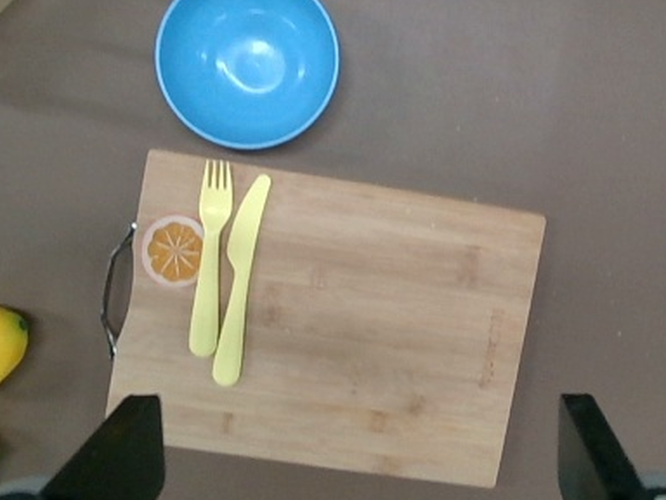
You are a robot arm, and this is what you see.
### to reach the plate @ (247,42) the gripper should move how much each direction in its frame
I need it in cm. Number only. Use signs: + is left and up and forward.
(11.4, 11.8, 37.7)

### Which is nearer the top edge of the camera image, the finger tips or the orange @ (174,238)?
the orange @ (174,238)

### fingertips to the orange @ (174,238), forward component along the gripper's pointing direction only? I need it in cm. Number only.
36.7

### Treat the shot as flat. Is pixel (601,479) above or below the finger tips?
below

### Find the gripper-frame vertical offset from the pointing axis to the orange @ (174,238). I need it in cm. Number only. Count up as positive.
-3.7

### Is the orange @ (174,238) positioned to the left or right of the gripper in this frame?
left

